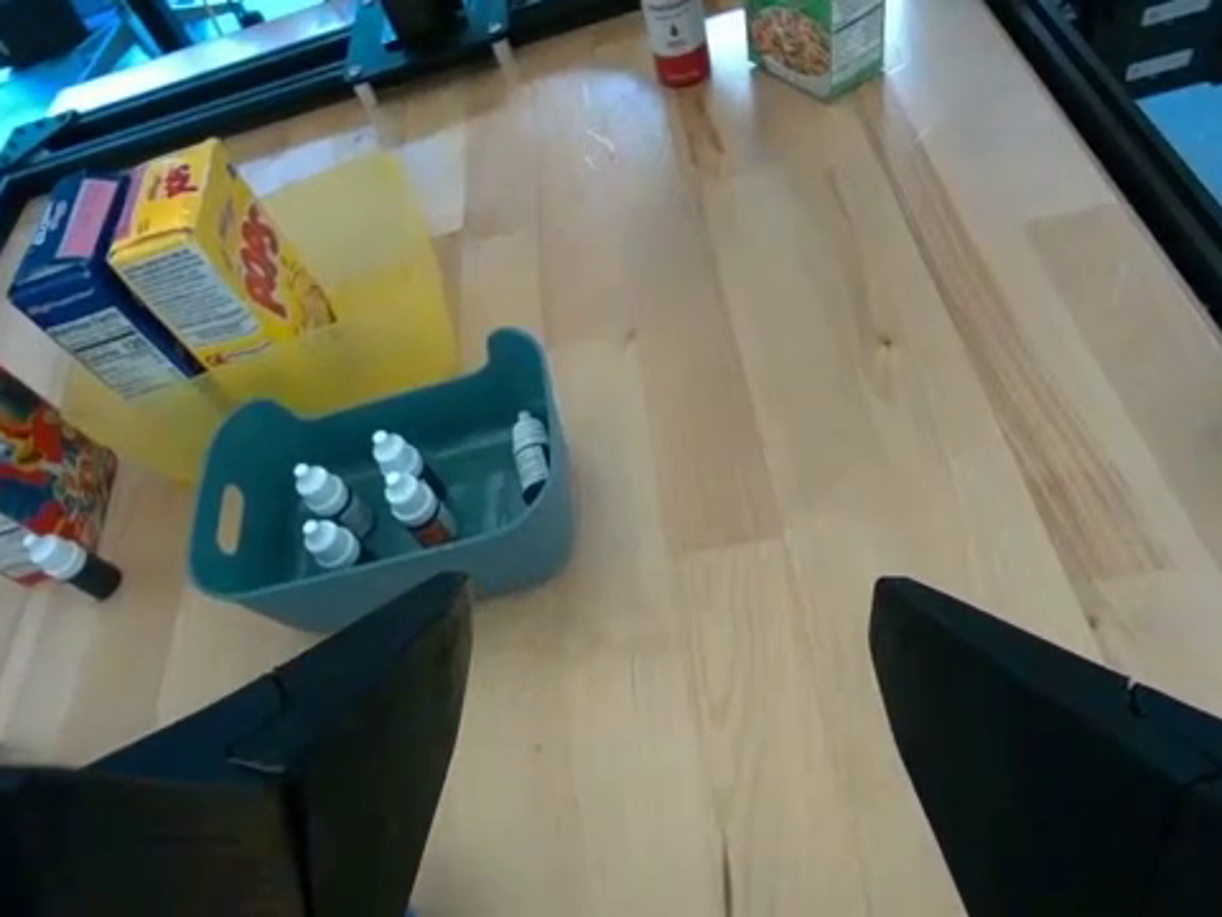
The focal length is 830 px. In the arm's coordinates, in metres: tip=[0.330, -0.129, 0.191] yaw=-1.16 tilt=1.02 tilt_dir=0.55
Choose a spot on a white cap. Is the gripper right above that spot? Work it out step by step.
White cap: pixel (57, 556)
Going straight down, the gripper lands at: (766, 892)
Error right in the picture ≈ -0.303 m
Error up in the picture ≈ 0.145 m
Picture right, in the arm's axes = (cos(yaw), sin(yaw)) = (cos(-1.16), sin(-1.16)) = (0.399, -0.917)
Picture up, in the arm's axes = (-sin(yaw), cos(yaw)) = (0.917, 0.399)
Move = error right · picture right + error up · picture up = -0.303 · (0.399, -0.917) + 0.145 · (0.917, 0.399) = (0.012, 0.336) m
New position = tip + move = (0.330, -0.129) + (0.012, 0.336) = (0.342, 0.207) m
Distance to move = √(0.012² + 0.336²) = 0.336 m
Lined up (within 0.02 m)? 0.336 ≥ 0.02, so no
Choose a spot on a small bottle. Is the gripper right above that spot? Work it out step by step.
Small bottle: pixel (327, 495)
Going straight down, the gripper lands at: (766, 892)
Error right in the picture ≈ -0.163 m
Error up in the picture ≈ 0.153 m
Picture right, in the arm's axes = (cos(yaw), sin(yaw)) = (cos(-1.16), sin(-1.16)) = (0.399, -0.917)
Picture up, in the arm's axes = (-sin(yaw), cos(yaw)) = (0.917, 0.399)
Move = error right · picture right + error up · picture up = -0.163 · (0.399, -0.917) + 0.153 · (0.917, 0.399) = (0.075, 0.211) m
New position = tip + move = (0.330, -0.129) + (0.075, 0.211) = (0.405, 0.082) m
Distance to move = √(0.075² + 0.211²) = 0.224 m
Lined up (within 0.02 m)? 0.224 ≥ 0.02, so no
